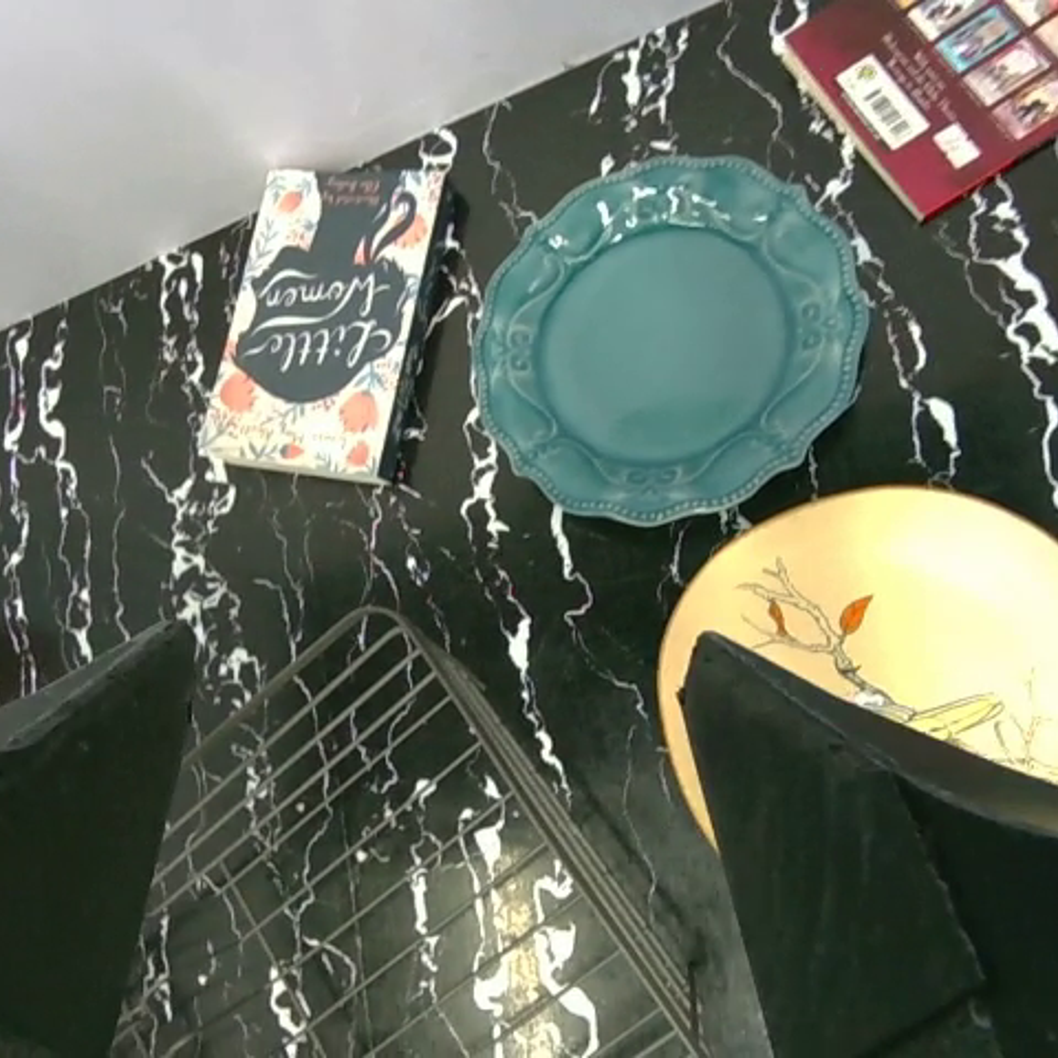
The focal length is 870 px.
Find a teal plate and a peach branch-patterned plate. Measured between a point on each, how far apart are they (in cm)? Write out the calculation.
Teal plate: at (675, 325), depth ≈ 47.2 cm
Peach branch-patterned plate: at (924, 605), depth ≈ 39.5 cm
Gap in the image plane ≈ 17.5 cm
Depth gap = 47.2 - 39.5 = 7.7 cm
Distance = √(gap in the image plane² + depth gap²) = √(17.5² + 7.7²) = 19.1 cm
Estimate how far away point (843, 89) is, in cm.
45.5
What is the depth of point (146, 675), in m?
0.122
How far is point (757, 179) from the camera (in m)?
0.453
